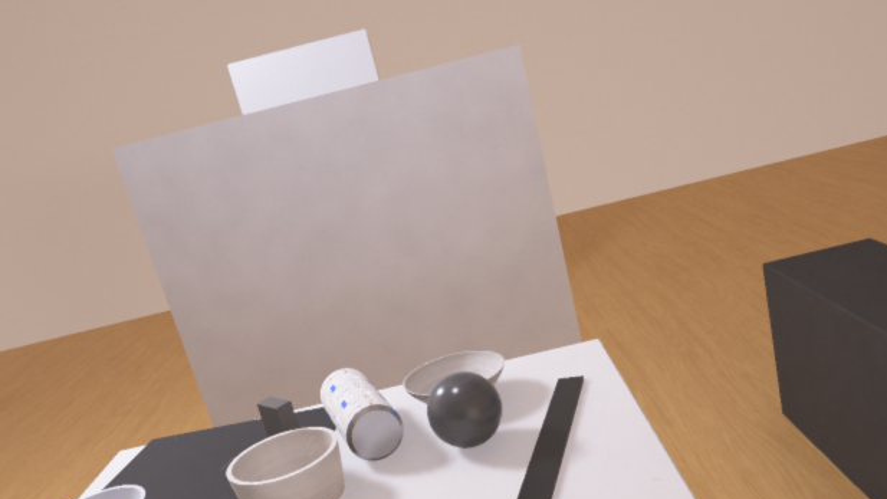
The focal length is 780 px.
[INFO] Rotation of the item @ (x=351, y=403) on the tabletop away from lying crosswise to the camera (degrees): 70
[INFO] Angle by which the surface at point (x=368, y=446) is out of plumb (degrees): 0
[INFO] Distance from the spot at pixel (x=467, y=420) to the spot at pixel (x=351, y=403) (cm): 12
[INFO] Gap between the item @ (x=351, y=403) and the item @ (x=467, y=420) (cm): 3
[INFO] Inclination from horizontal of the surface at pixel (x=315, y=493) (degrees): 81
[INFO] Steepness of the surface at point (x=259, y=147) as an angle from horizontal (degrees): 90
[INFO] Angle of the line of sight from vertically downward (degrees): 78
